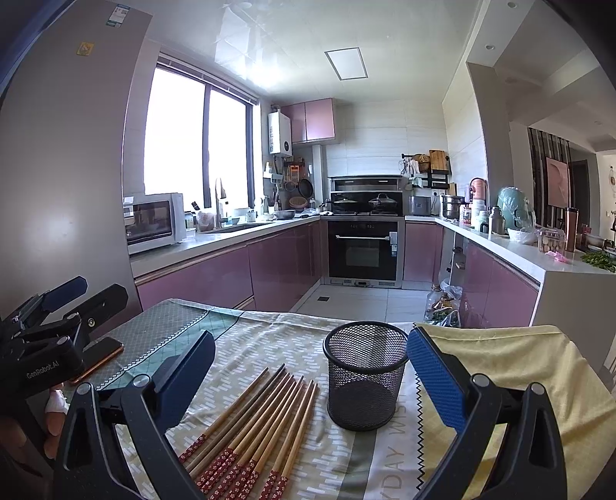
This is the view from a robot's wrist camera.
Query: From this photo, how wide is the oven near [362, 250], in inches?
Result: Around 32.6 inches, I'd say.
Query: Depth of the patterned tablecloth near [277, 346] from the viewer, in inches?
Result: Depth: 15.0 inches.
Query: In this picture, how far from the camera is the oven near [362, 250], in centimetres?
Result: The camera is 250.4 centimetres from the oven near [362, 250].
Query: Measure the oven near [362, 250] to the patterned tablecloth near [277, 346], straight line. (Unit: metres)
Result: Estimated: 2.233 metres.
